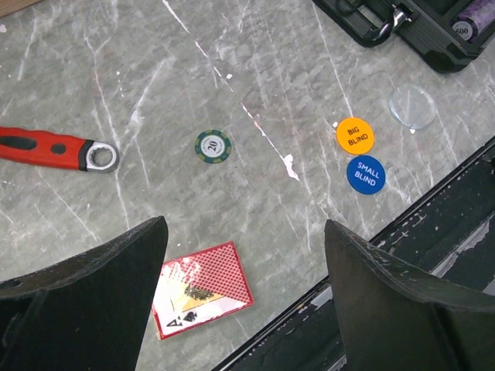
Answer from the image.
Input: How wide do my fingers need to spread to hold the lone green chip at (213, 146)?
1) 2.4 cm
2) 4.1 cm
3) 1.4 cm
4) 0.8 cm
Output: 2)
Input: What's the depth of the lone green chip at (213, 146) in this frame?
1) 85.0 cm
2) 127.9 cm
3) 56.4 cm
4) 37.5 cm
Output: 4)
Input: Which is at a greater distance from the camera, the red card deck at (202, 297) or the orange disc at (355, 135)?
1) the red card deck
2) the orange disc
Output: 2)
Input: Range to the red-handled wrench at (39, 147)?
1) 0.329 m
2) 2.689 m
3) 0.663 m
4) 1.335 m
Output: 1)
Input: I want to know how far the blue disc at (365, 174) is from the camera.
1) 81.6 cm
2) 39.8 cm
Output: 2)
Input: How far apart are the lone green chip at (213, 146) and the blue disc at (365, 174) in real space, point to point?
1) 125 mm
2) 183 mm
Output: 2)
